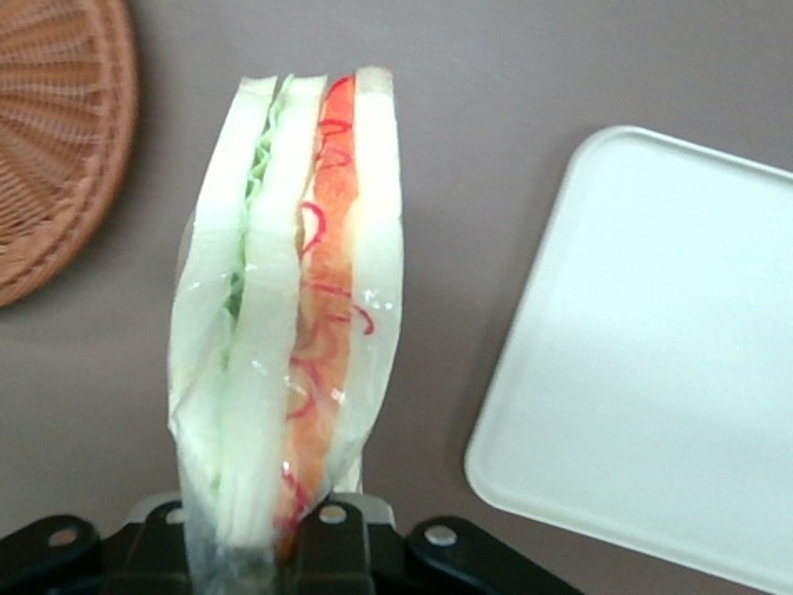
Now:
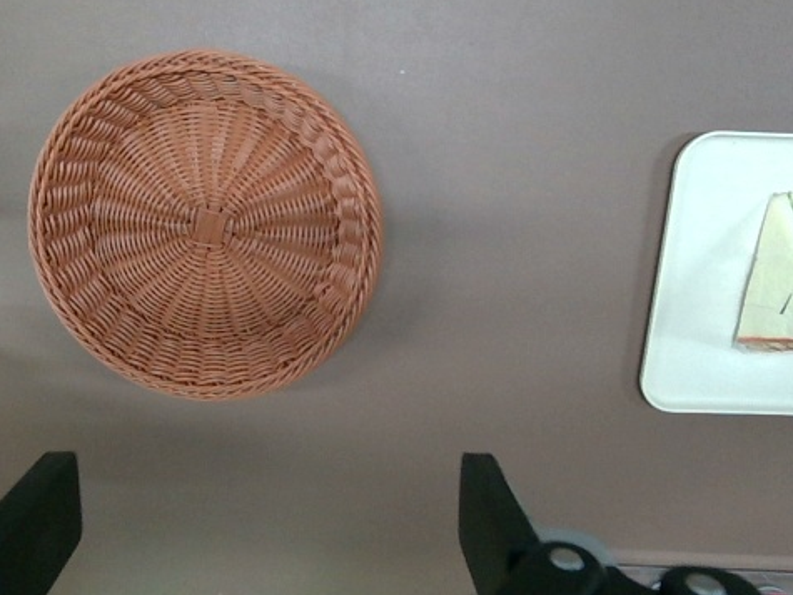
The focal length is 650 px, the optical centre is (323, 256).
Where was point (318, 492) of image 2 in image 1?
[18, 484]
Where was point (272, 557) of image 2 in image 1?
out of view
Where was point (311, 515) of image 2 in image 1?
[4, 513]
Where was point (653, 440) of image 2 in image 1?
hidden
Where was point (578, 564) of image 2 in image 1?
on the gripper
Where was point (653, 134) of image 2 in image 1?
[552, 112]
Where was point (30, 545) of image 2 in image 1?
on the gripper
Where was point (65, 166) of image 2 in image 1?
out of view
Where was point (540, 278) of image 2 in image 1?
hidden
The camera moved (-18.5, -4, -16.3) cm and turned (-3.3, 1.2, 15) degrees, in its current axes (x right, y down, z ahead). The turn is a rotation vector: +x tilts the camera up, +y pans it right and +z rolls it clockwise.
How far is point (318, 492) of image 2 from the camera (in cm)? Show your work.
Same point in image 1: (18, 484)
Lens distortion: small
Without the rotation = (18, 484) rotated by (3.3, -1.2, -15) degrees = (72, 516)
Parallax in x = 72 − 318 = -246 px
Pixels from centre = 72 − 323 = -251 px
Depth = (focal length × move right − pixels from centre × move ahead) / parallax = (650 × (-18.5) − (-251) × (-16.3)) / (-246) = (-12025 − 4091.3) / (-246) = -16116.3 / (-246) = 65.5 cm
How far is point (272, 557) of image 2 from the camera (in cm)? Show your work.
Same point in image 1: out of view, so can't triangulate
Estimated depth ≈ 67.0 cm
